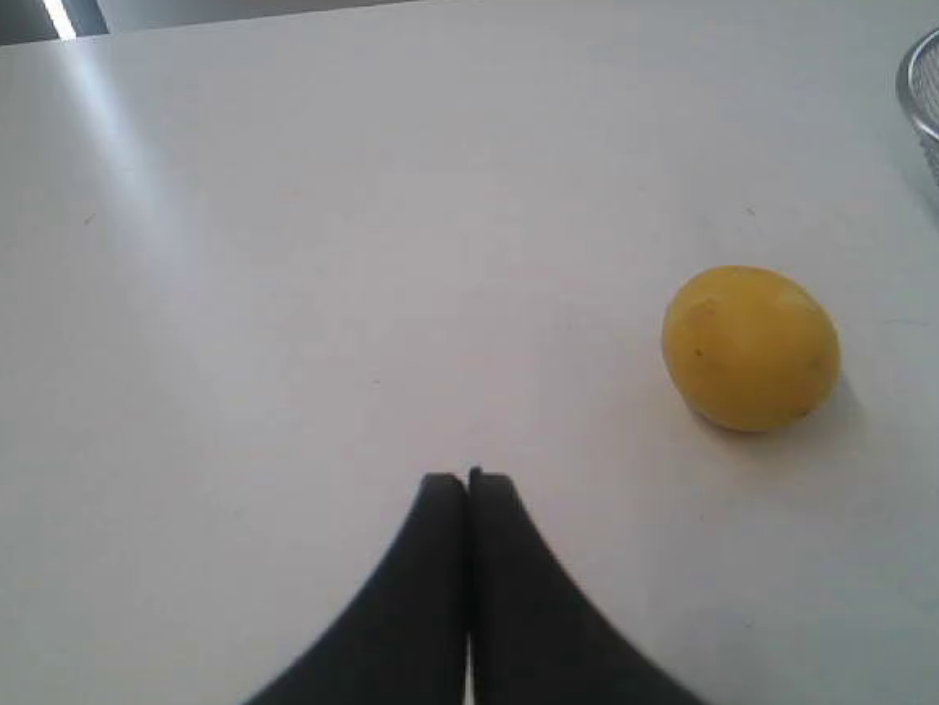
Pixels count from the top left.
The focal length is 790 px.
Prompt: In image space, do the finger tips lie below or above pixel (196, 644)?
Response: Above

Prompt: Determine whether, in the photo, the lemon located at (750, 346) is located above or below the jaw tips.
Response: Above

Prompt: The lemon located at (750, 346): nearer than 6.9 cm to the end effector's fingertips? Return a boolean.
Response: False

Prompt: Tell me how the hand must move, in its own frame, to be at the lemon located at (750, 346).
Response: 9.5 cm right, 2.8 cm down and 14.0 cm forward

